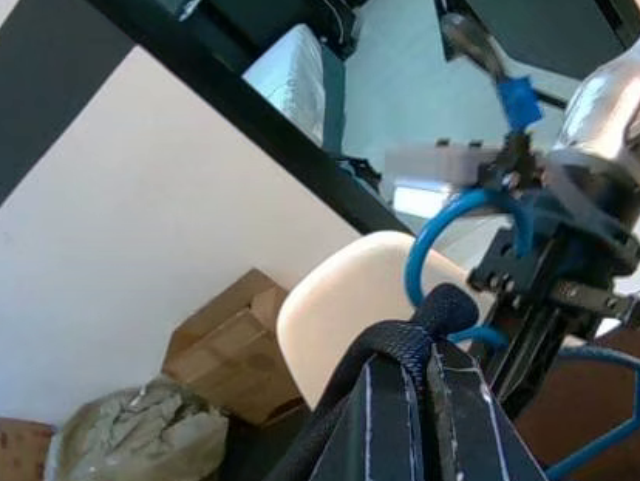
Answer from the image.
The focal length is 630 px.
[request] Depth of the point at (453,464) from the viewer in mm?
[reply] Depth: 69 mm.
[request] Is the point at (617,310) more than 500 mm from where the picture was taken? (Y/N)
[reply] N
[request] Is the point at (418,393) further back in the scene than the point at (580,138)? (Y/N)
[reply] N
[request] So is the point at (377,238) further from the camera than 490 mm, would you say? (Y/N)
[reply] Y
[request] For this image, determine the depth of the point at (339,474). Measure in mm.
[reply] Depth: 71 mm.
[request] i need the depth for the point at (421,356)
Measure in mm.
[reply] Roughly 91 mm.
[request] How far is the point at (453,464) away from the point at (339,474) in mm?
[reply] Around 13 mm, point to point.
